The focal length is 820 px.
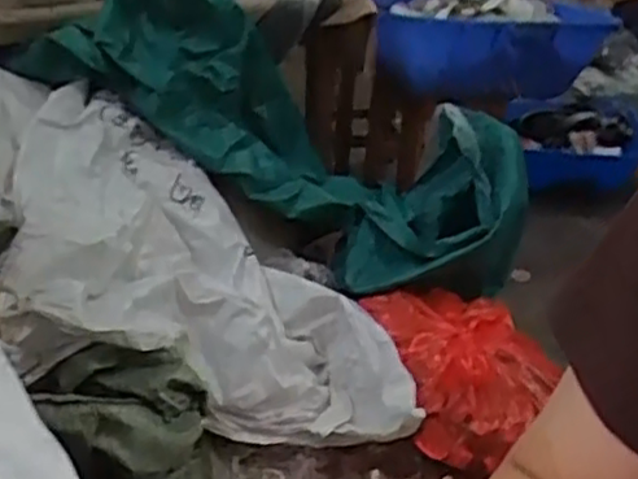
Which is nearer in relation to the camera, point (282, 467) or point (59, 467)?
point (59, 467)

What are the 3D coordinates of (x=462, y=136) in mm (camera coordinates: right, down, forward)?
(253, -180, 1472)

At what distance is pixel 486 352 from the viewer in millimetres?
1194

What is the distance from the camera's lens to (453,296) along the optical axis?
1358 millimetres

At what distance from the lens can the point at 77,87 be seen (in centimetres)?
130.2

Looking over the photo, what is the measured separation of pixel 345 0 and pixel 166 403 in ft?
3.29

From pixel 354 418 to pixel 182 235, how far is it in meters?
0.36

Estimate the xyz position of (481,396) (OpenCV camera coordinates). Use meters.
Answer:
(0.227, 0.219, 1.151)

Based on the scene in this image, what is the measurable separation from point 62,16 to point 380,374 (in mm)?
831

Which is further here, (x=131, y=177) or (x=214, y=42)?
(x=214, y=42)

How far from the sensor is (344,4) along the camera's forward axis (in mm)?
1635

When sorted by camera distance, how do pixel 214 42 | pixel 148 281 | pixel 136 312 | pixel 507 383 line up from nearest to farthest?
pixel 136 312 < pixel 148 281 < pixel 507 383 < pixel 214 42

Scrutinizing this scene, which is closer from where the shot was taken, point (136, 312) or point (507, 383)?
point (136, 312)

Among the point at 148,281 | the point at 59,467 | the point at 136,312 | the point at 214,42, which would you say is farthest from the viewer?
the point at 214,42

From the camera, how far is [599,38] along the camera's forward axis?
1937mm

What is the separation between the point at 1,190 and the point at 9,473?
75.9cm

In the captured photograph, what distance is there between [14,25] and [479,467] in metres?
1.07

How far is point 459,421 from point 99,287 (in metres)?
0.51

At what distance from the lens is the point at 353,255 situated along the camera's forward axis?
1.39 m

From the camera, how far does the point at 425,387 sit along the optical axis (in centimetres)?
114.5

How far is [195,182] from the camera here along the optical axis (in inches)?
51.18

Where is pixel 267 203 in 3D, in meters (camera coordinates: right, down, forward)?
(-0.088, -0.062, 1.412)

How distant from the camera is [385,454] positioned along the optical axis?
1.15 meters
